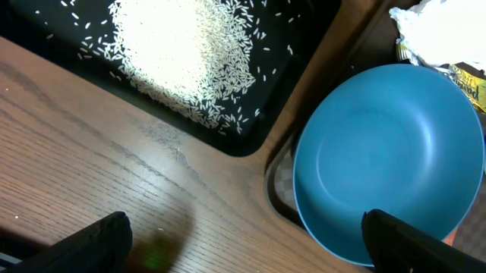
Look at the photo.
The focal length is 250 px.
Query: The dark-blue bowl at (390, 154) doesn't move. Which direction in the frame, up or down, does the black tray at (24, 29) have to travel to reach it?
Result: Down.
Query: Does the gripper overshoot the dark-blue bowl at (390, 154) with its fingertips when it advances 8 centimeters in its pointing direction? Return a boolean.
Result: False
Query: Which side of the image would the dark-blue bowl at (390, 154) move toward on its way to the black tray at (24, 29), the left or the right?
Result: Left.
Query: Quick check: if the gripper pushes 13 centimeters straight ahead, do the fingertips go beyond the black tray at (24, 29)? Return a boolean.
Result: False
